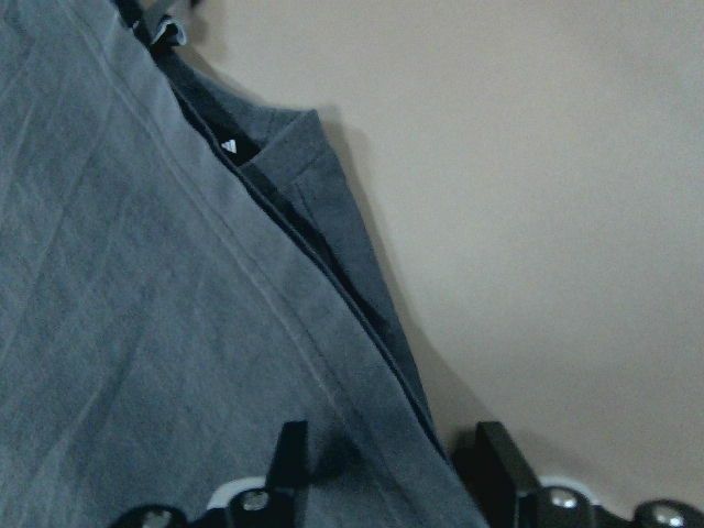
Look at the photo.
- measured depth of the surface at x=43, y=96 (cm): 23.2
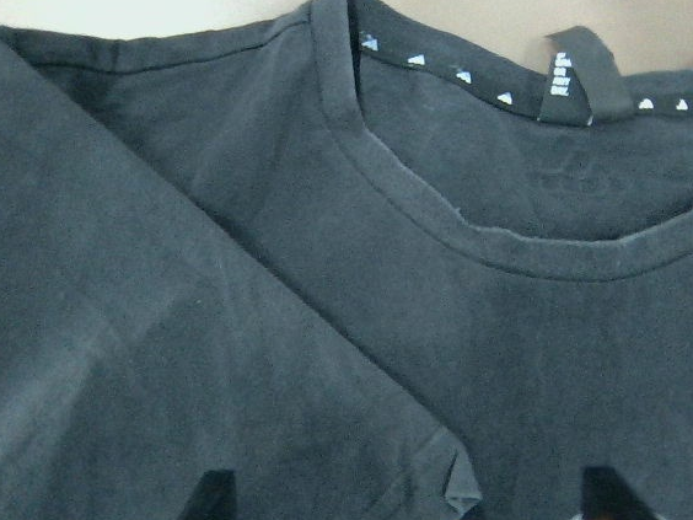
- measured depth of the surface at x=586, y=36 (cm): 25.9
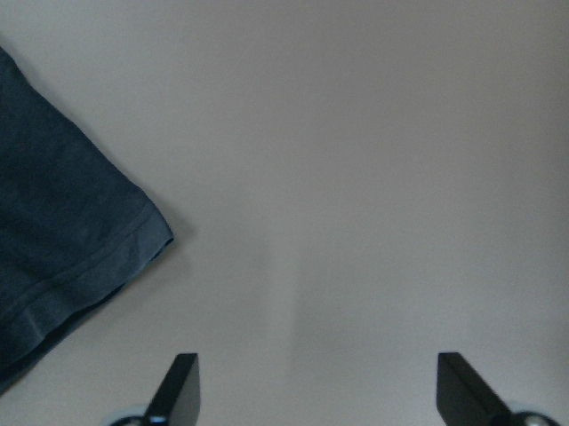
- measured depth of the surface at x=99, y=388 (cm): 19.4
